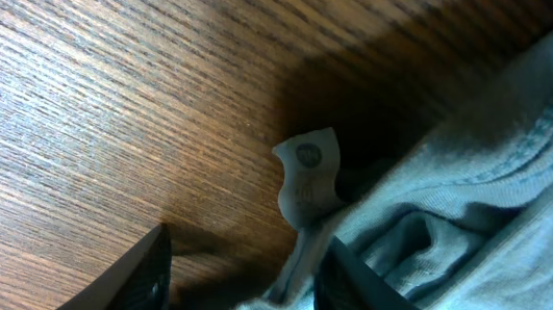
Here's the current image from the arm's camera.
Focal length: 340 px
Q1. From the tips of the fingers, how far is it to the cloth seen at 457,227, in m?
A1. about 0.056 metres

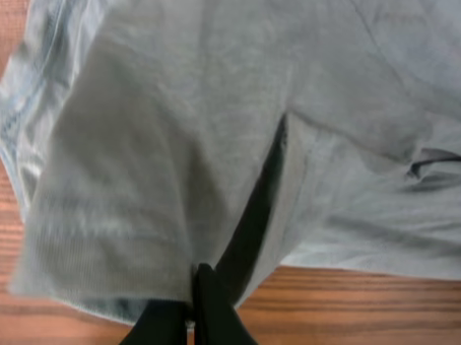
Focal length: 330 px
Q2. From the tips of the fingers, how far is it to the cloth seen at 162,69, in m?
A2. about 0.129 metres

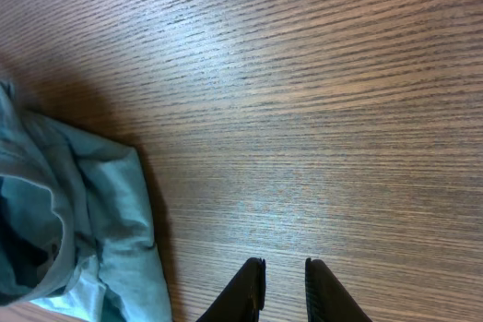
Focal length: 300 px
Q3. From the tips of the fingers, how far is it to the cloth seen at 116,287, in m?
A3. about 0.187 metres

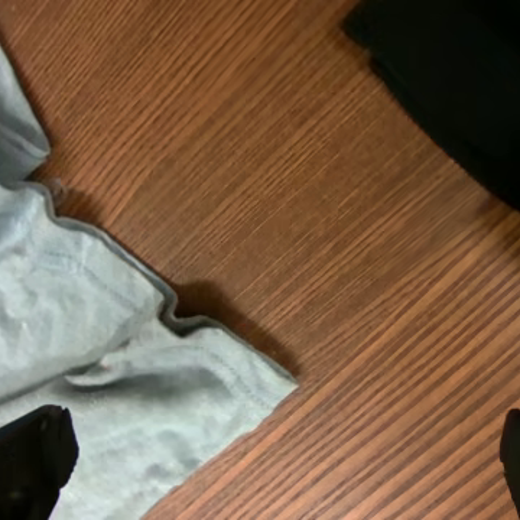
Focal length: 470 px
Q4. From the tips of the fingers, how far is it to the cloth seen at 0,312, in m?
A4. about 0.193 metres

